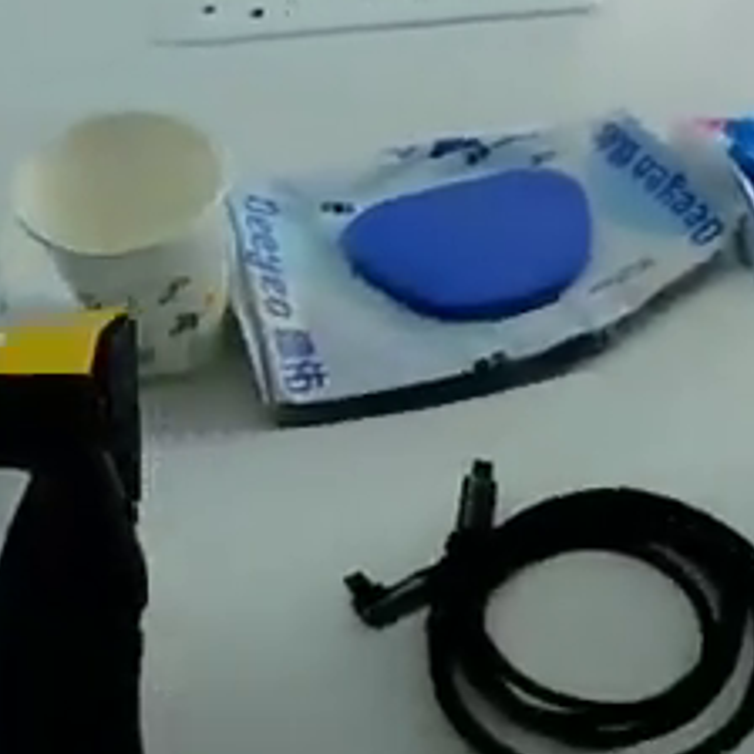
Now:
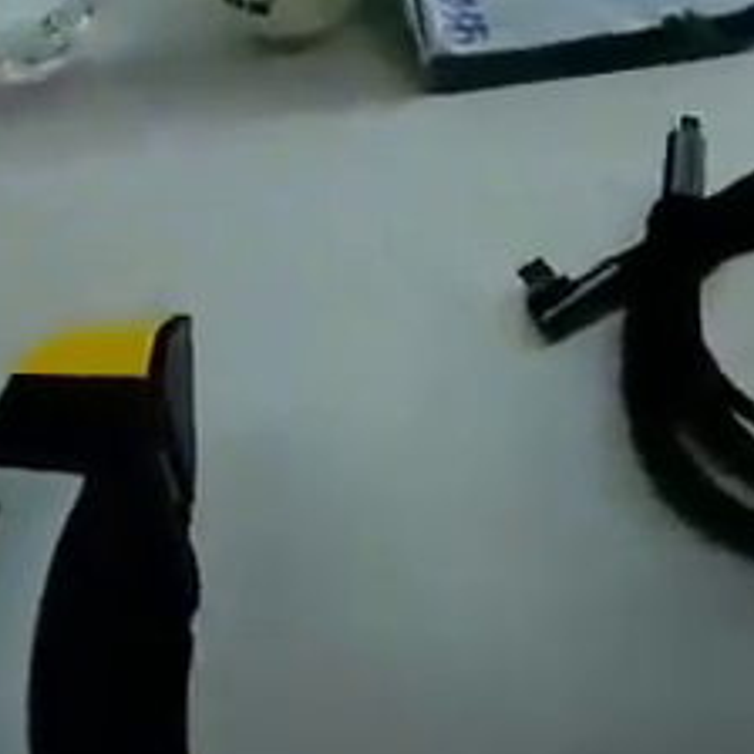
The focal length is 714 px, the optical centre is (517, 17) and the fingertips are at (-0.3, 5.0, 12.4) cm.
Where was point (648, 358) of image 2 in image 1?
[447, 657]
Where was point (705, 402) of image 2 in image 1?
[491, 688]
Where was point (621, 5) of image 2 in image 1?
[440, 349]
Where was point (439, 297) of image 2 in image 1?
[283, 595]
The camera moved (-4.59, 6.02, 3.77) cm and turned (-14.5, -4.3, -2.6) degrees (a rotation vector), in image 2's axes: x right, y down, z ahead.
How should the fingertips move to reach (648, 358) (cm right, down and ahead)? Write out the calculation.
Same point in image 1: (447, 657)
Lens distortion: too large to triangulate
Estimated depth: about 14.7 cm
Right of the camera: about 3.0 cm
Down from the camera: about 7.7 cm
From the fingertips = (right, down, depth) - fingertips = (3.0, 7.7, 14.7) - (-0.3, 5.0, 12.4) = (3.3, 2.7, 2.3) cm
Between the fingers? no
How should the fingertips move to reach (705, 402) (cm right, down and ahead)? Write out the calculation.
Same point in image 1: (491, 688)
Lens distortion: too large to triangulate
Estimated depth: about 13.9 cm
Right of the camera: about 4.2 cm
Down from the camera: about 8.6 cm
From the fingertips = (right, down, depth) - fingertips = (4.2, 8.6, 13.9) - (-0.3, 5.0, 12.4) = (4.5, 3.6, 1.5) cm
Between the fingers? no
